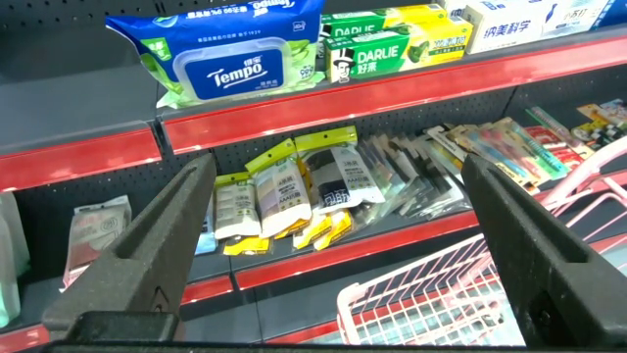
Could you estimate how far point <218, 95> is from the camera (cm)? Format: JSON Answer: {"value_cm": 32.9}
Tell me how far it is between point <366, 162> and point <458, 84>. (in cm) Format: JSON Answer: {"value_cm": 35.1}
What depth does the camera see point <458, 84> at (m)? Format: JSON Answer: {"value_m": 0.399}
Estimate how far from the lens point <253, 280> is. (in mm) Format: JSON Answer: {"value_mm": 674}
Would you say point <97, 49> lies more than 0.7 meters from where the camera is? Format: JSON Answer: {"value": false}
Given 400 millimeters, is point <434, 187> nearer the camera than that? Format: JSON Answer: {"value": false}
